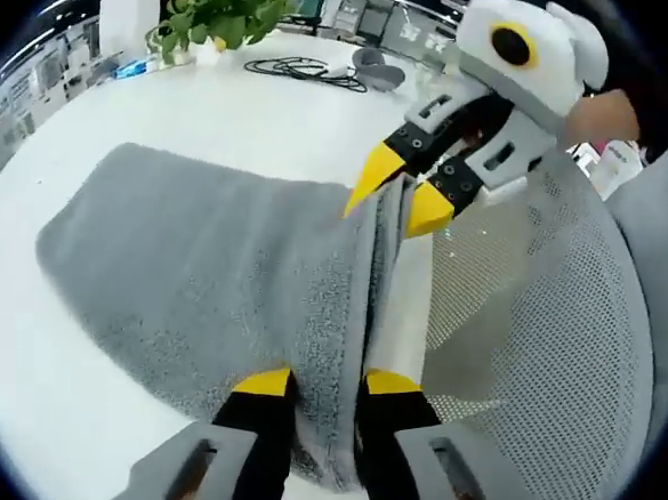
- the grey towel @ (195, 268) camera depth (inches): 5.9
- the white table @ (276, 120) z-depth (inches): 12.1
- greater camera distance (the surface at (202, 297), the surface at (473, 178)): surface at (202, 297)
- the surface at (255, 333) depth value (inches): 5.1
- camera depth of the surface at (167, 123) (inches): 10.4
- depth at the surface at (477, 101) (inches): 4.4
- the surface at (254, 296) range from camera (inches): 5.6
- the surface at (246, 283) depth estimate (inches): 5.8
